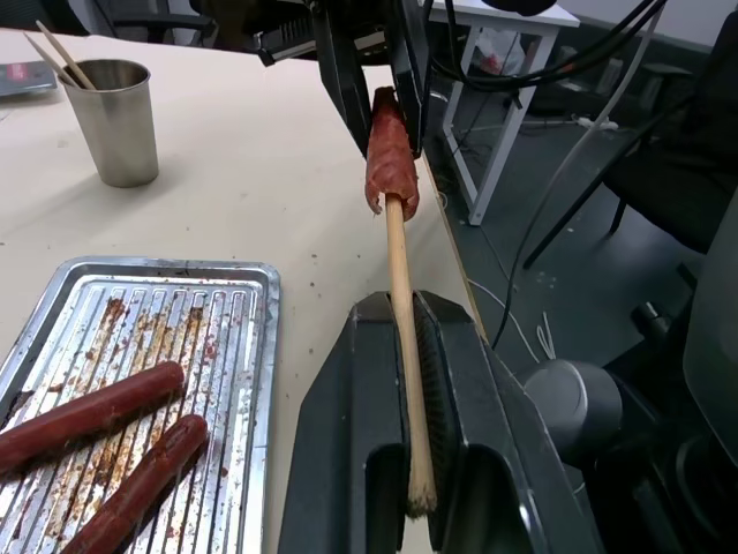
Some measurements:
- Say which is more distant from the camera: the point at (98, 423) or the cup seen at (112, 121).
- The cup seen at (112, 121).
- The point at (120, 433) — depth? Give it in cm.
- Around 22.5 centimeters.
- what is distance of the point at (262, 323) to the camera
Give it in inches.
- Around 11.3 inches.
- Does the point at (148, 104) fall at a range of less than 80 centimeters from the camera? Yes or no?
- Yes.
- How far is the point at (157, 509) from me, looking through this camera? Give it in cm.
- Around 20.3 centimeters.
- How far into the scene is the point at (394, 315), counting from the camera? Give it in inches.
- Around 3.2 inches.
